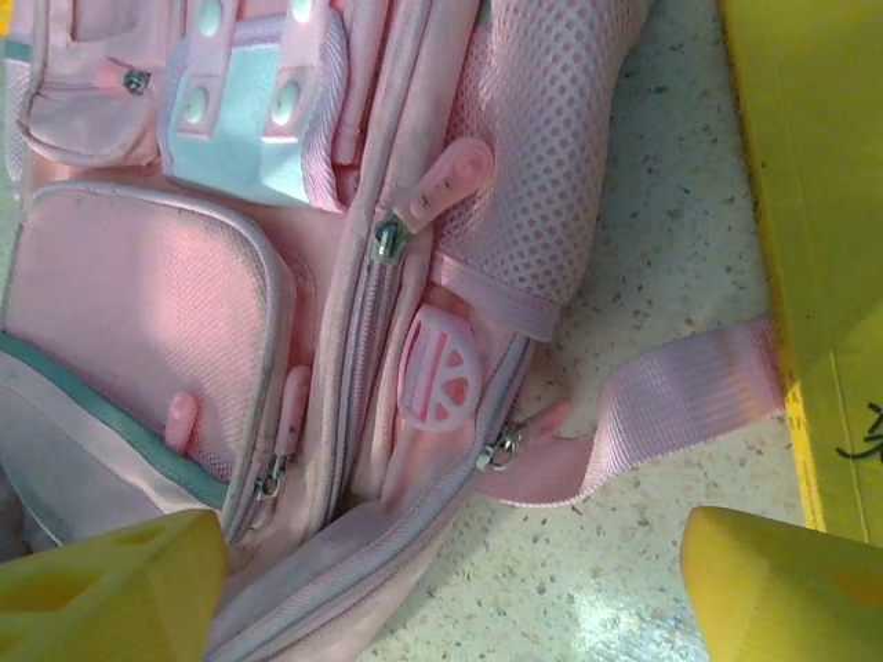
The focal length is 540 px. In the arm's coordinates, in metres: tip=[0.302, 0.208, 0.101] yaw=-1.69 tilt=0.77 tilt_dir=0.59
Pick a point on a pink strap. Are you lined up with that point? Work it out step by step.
Pink strap: pixel (694, 368)
Spot straight below the gripper: (582, 479)
Offset right in the image ≈ 0.030 m
Offset up in the image ≈ 0.030 m
Image right, in the arm's axes = (cos(yaw), sin(yaw)) = (cos(-1.69), sin(-1.69)) = (-0.119, -0.993)
Image up, in the arm's axes = (-sin(yaw), cos(yaw)) = (0.993, -0.119)
Move = offset right · image right + offset up · image up = 0.030 · (-0.119, -0.993) + 0.030 · (0.993, -0.119) = (0.026, -0.033) m
Goal = tip + move = (0.302, 0.208) + (0.026, -0.033) = (0.328, 0.175) m
Length of the move = √(0.026² + (-0.033)²) = 0.042 m
Lined up (within 0.02 m)? 0.042 ≥ 0.02, so no
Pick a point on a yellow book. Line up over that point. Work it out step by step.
Yellow book: pixel (805, 55)
Spot straight below the gripper: (582, 479)
Offset right in the image ≈ 0.059 m
Offset up in the image ≈ 0.108 m
Image right, in the arm's axes = (cos(yaw), sin(yaw)) = (cos(-1.69), sin(-1.69)) = (-0.119, -0.993)
Image up, in the arm's axes = (-sin(yaw), cos(yaw)) = (0.993, -0.119)
Move = offset right · image right + offset up · image up = 0.059 · (-0.119, -0.993) + 0.108 · (0.993, -0.119) = (0.100, -0.071) m
Goal = tip + move = (0.302, 0.208) + (0.100, -0.071) = (0.402, 0.137) m
Length of the move = √(0.100² + (-0.071)²) = 0.123 m
Lined up already (within 0.02 m)? 0.123 ≥ 0.02, so no
